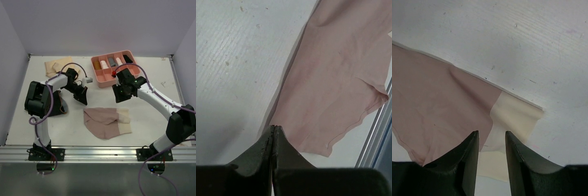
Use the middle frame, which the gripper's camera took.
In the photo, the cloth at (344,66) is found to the right of the gripper.
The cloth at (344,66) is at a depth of 241 mm.
